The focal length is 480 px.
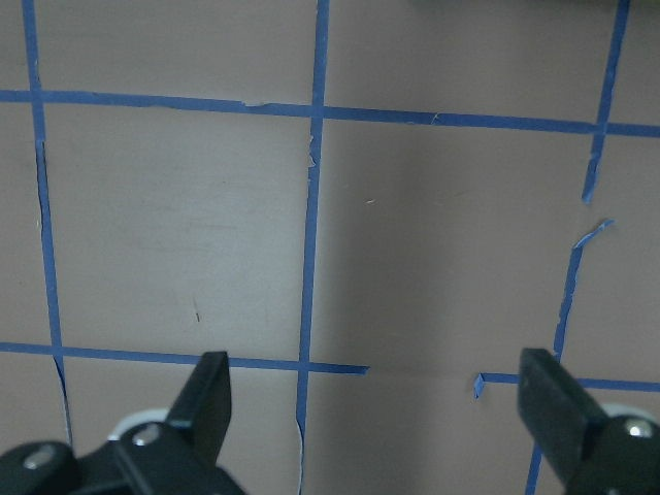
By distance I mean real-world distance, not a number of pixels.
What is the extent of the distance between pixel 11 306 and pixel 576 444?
1.651 ft

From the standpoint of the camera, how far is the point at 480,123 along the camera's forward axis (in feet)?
1.336

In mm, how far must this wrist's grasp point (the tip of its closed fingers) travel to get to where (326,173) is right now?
281

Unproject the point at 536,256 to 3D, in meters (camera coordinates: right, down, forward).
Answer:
(0.179, 0.009, 0.435)

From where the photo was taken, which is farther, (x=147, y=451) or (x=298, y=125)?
(x=298, y=125)

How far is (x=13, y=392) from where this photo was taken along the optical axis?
47.9 centimetres

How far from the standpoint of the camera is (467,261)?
1.435ft

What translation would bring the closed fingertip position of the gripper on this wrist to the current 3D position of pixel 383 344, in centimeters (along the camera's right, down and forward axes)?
(3.1, 5.6, 30.0)

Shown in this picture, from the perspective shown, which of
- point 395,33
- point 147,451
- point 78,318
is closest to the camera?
point 147,451

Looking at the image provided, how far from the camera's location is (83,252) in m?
0.441

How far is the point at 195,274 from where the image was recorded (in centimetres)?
44.4

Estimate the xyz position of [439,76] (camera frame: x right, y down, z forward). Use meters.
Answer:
(0.084, -0.140, 0.399)

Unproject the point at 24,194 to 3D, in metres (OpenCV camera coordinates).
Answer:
(-0.280, -0.046, 0.429)

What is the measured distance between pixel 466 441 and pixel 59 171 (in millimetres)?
460

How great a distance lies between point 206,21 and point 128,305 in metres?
0.263

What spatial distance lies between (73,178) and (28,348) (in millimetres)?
177

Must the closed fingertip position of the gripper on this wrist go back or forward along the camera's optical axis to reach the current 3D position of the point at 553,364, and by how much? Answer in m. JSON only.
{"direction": "back", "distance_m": 0.030}

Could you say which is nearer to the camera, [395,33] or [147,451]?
[147,451]

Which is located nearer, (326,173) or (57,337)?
(326,173)

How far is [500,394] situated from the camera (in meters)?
0.469

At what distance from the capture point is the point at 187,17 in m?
0.391

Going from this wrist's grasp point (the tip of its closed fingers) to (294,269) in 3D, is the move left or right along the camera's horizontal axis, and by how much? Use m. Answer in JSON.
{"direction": "left", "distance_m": 0.052}

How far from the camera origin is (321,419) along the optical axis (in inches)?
18.90

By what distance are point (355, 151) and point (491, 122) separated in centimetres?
11.7

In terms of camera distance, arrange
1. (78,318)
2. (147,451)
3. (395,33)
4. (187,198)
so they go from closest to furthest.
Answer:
(147,451), (395,33), (187,198), (78,318)

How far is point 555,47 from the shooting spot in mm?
391

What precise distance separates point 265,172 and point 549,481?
16.54 inches
